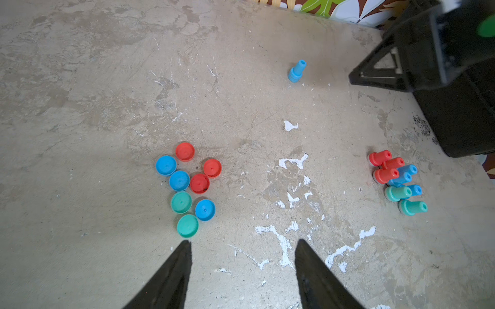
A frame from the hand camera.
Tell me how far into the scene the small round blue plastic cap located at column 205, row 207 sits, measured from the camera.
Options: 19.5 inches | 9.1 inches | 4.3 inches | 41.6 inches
9.1 inches

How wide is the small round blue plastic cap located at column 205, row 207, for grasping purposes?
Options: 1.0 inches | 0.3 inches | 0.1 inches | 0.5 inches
1.0 inches

